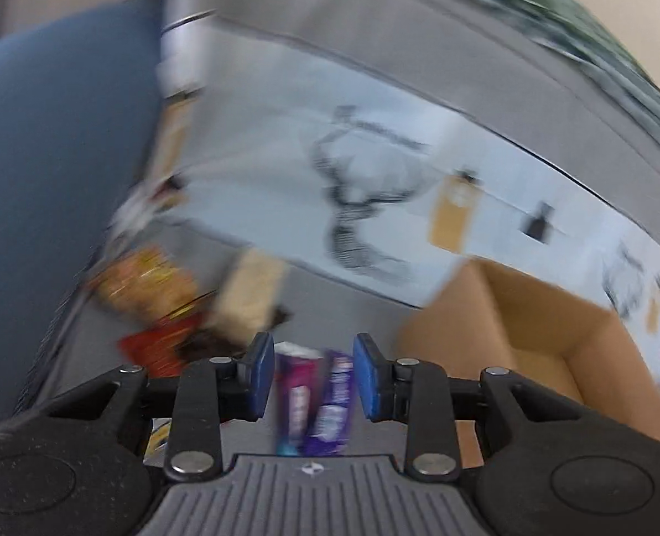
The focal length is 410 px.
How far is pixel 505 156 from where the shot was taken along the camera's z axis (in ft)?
1.94

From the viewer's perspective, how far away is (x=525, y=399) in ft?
0.28

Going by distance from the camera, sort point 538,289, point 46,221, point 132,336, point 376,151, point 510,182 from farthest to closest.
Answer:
1. point 510,182
2. point 376,151
3. point 538,289
4. point 132,336
5. point 46,221

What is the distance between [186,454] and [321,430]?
0.27 metres

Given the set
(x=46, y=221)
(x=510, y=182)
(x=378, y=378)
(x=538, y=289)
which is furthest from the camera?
(x=510, y=182)

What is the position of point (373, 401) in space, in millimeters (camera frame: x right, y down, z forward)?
(11, 35, 103)

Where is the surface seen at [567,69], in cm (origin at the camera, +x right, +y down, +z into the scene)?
(39.6, -31.7, 53.5)

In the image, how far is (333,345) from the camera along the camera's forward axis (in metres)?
0.41

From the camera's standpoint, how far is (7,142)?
0.576ft

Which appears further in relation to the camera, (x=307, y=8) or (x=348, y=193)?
(x=348, y=193)

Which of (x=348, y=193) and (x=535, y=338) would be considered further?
(x=348, y=193)

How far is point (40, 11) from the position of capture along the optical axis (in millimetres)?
542

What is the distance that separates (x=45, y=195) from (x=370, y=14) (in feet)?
1.52

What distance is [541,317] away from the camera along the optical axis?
17.66 inches

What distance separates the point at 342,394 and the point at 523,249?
0.46 m

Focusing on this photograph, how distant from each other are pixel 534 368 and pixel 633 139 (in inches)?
20.41

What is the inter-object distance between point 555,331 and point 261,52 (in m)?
0.52

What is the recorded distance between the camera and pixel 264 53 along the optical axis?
47.3 centimetres

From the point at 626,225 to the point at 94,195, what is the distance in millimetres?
884

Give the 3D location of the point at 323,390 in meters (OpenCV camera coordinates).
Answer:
(-0.005, 0.109, 0.353)

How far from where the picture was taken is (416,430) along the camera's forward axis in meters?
0.07

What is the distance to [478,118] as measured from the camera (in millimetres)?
562
